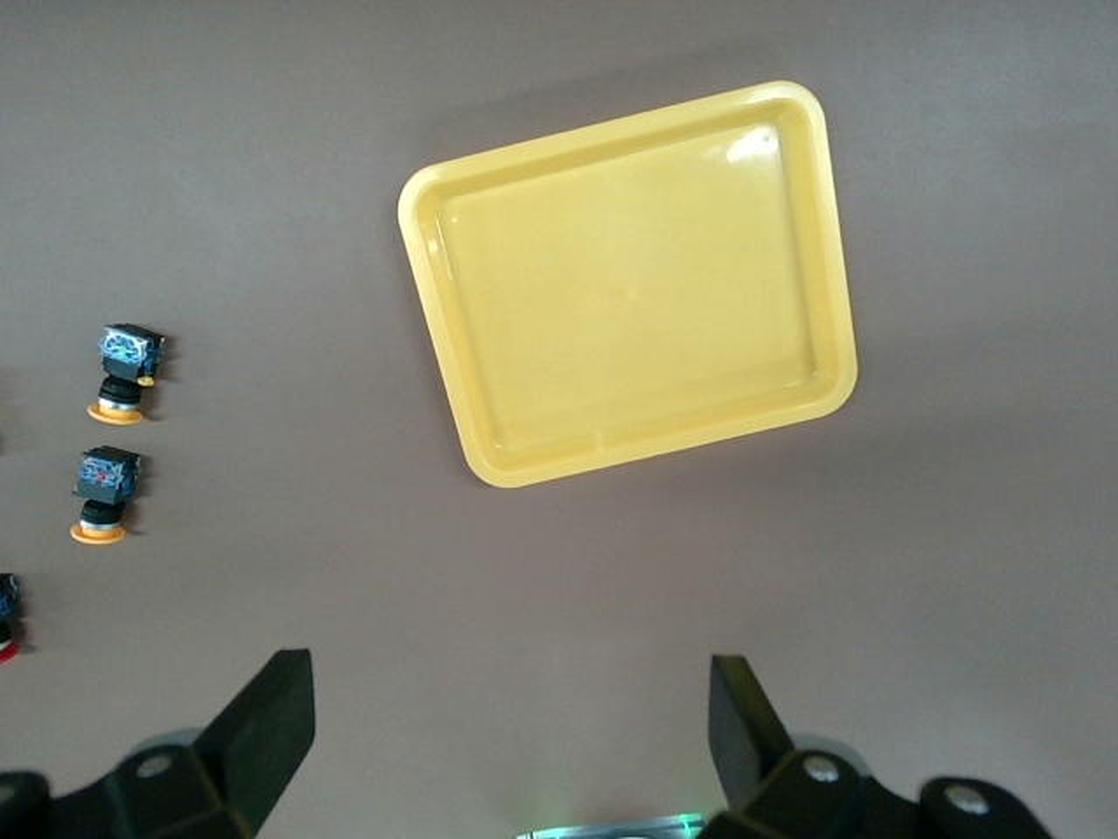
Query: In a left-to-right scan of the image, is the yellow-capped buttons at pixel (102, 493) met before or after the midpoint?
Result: before
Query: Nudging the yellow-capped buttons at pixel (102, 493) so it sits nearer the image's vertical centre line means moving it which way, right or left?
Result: right
